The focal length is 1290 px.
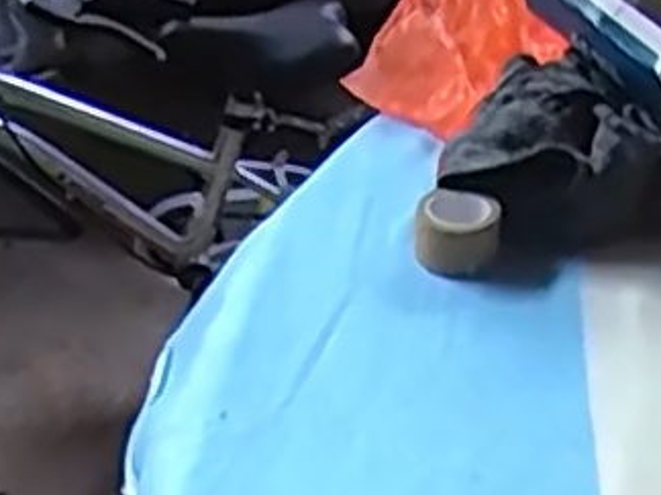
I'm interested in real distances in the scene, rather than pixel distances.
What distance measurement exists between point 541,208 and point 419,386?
10.8cm

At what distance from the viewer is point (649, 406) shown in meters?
0.491

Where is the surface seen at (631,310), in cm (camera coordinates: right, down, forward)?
(12.9, 2.7, 54.6)

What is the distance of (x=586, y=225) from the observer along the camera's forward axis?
57.2cm

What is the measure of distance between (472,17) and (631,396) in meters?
0.301

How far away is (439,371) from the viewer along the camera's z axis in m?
0.517

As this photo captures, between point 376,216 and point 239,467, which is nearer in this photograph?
point 239,467

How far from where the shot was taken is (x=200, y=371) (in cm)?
52.3

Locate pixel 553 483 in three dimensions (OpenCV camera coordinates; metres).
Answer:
(0.080, 0.085, 0.459)

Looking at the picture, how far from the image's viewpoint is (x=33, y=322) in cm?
207.2

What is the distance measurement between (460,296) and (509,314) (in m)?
0.024

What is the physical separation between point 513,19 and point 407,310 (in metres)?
0.262

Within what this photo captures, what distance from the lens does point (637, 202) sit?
22.83 inches

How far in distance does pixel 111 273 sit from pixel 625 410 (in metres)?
1.715

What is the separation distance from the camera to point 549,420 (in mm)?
488

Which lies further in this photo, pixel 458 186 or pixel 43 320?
pixel 43 320

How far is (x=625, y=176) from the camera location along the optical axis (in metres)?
0.574

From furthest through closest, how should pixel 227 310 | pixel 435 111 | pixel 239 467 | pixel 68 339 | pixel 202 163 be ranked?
pixel 68 339
pixel 202 163
pixel 435 111
pixel 227 310
pixel 239 467

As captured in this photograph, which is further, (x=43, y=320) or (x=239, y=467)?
(x=43, y=320)

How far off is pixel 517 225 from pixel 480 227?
1.7 cm

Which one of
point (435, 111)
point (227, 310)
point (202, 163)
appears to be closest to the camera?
point (227, 310)

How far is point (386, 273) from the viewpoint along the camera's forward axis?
57.1 cm

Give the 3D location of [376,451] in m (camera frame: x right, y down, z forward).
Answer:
(0.017, 0.075, 0.475)
